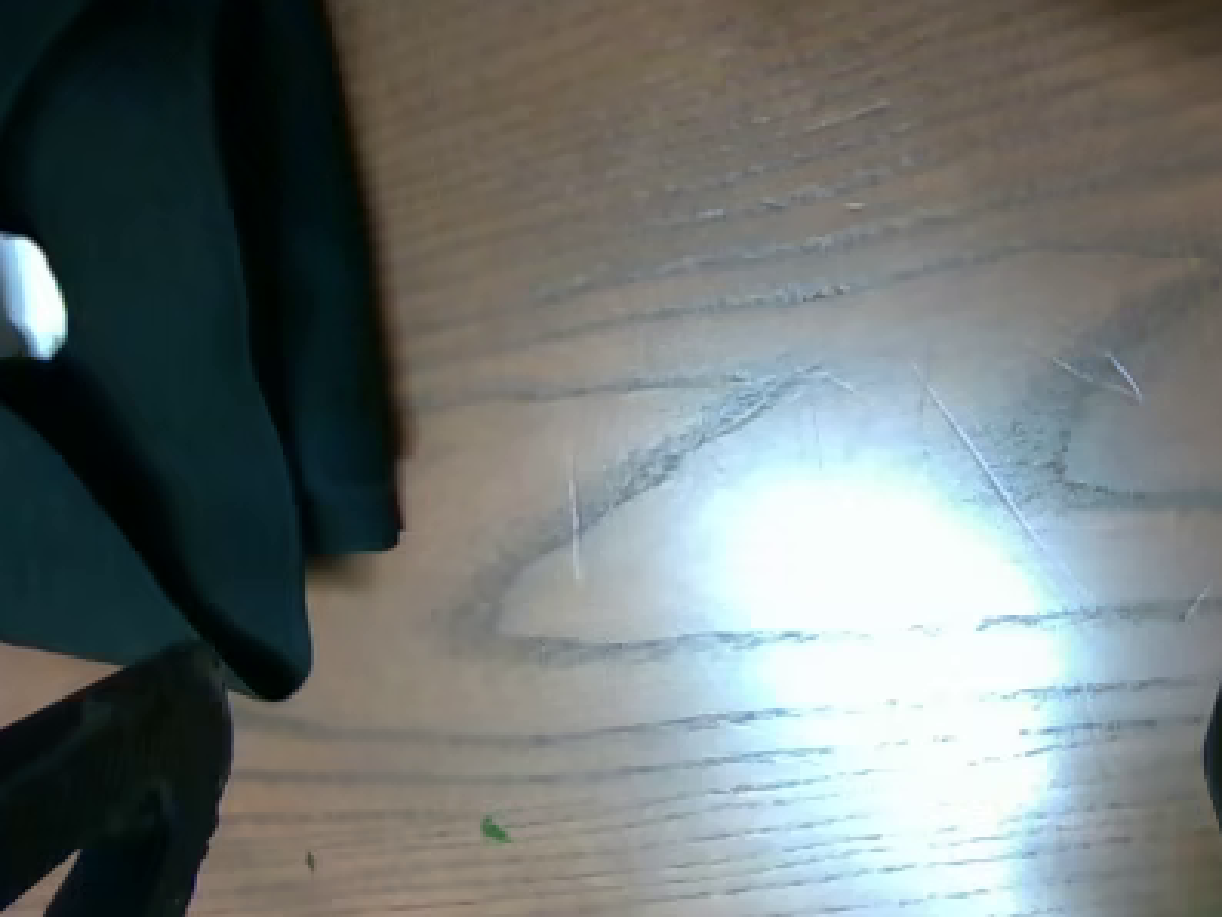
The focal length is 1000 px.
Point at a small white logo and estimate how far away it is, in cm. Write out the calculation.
Location: (10, 293)
Opposite edges: (10, 235), (10, 367)
Span in pixels = 367 − 235 = 132 px
Actual span ≈ 2.7 cm
Depth = focal length × actual span ÷ span in pixels = 1000 × 2.7 ÷ 132 = 20.5 cm
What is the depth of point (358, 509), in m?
0.237
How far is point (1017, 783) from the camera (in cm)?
22.7
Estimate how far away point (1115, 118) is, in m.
0.186
